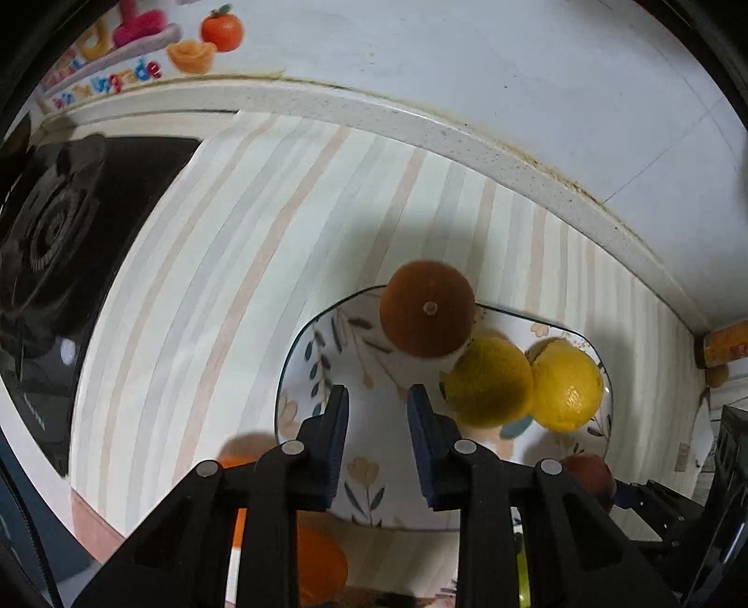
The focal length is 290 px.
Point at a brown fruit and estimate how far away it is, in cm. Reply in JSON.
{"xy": [427, 307], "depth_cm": 13.7}
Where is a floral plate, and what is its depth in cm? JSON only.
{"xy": [344, 347], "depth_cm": 18.7}
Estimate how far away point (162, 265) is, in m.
0.194
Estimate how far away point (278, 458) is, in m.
0.071
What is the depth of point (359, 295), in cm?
18.1
